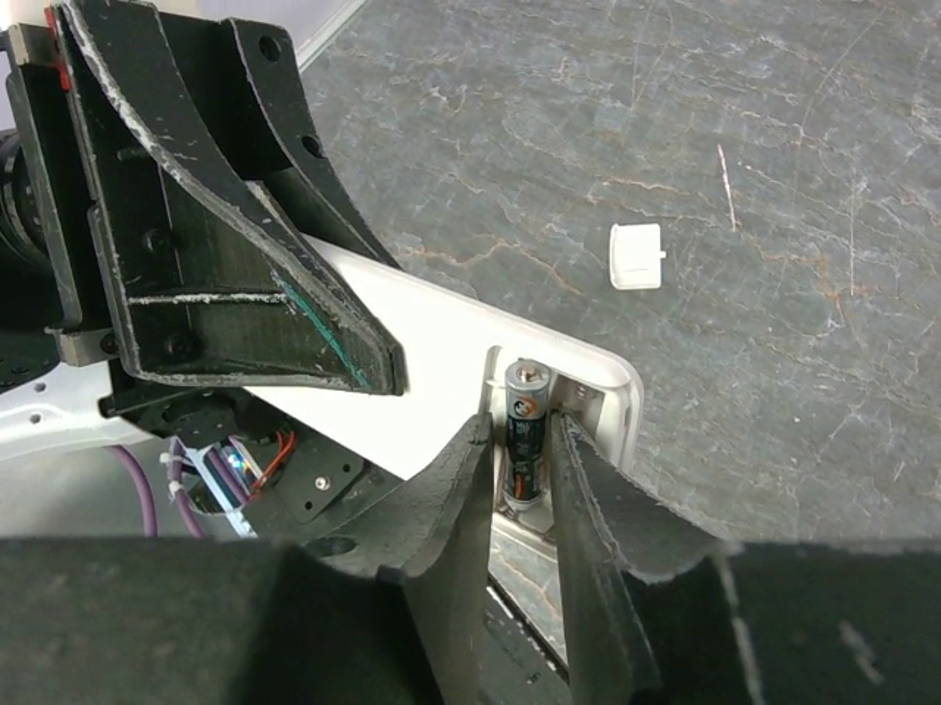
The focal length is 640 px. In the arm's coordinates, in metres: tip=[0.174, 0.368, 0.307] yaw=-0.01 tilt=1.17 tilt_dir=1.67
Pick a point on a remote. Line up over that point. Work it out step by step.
Remote: at (452, 331)
Where the gripper would land: (520, 427)
Gap right in the picture: about -0.013 m
Gap up in the picture: about 0.022 m
Picture right, in the arm's axes = (cos(yaw), sin(yaw)) = (cos(-0.01), sin(-0.01)) = (1.000, -0.010)
Picture up, in the arm's axes = (-sin(yaw), cos(yaw)) = (0.010, 1.000)
Move = gap right * picture right + gap up * picture up = -0.013 * (1.000, -0.010) + 0.022 * (0.010, 1.000) = (-0.013, 0.022) m
Goal = tip + move = (0.174, 0.368) + (-0.013, 0.022) = (0.161, 0.390) m
Length of the move = sqrt((-0.013)^2 + 0.022^2) = 0.026 m
Lined up to begin with (within 0.02 m)? 0.026 >= 0.02, so no
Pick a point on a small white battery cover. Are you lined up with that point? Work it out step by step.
Small white battery cover: at (635, 257)
Where the gripper would land: (520, 427)
Gap right in the picture: about 0.009 m
Gap up in the picture: about 0.168 m
Picture right, in the arm's axes = (cos(yaw), sin(yaw)) = (cos(-0.01), sin(-0.01)) = (1.000, -0.010)
Picture up, in the arm's axes = (-sin(yaw), cos(yaw)) = (0.010, 1.000)
Move = gap right * picture right + gap up * picture up = 0.009 * (1.000, -0.010) + 0.168 * (0.010, 1.000) = (0.011, 0.168) m
Goal = tip + move = (0.174, 0.368) + (0.011, 0.168) = (0.185, 0.536) m
Length of the move = sqrt(0.011^2 + 0.168^2) = 0.168 m
Lined up (within 0.02 m)? 0.168 >= 0.02, so no
